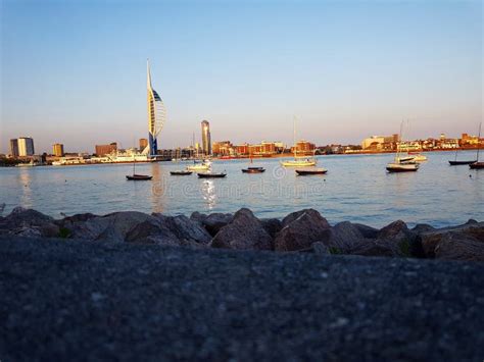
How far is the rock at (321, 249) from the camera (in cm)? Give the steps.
Edge pixels: (311, 248), (328, 248)
Real span ≈ 28.6 cm
Apparent span = 328 − 311 = 17 px
Focal length ≈ 410 px
Depth = focal length × real span ÷ apparent span = 410 × 28.6 ÷ 17 = 689.8 cm
